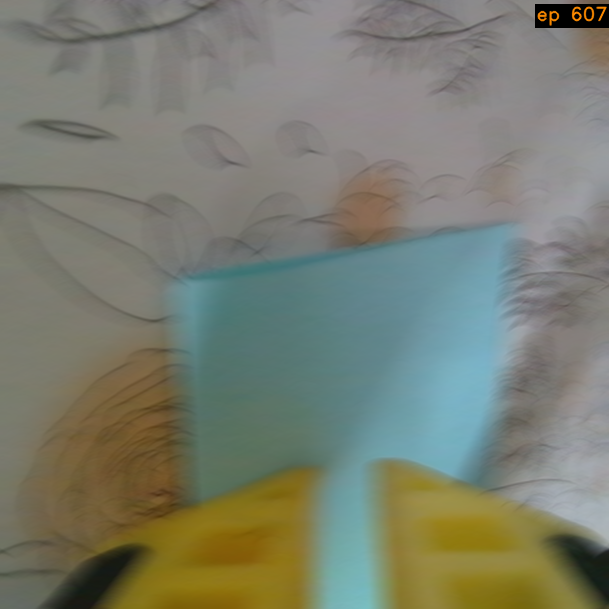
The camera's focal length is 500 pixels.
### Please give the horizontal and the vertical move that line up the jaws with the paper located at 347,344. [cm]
left 0.0, then up 2.4

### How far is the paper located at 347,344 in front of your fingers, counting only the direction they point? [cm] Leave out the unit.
1.2

